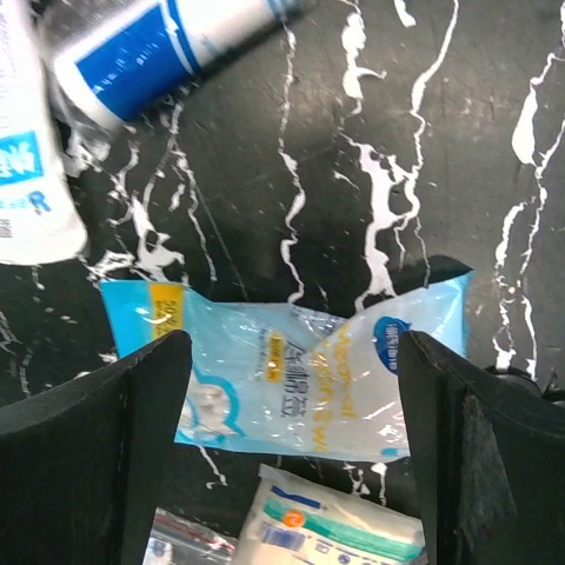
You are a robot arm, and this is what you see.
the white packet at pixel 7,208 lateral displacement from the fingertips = Left by 11 cm
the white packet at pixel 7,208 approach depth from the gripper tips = 6 cm
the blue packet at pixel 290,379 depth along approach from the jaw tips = 1 cm
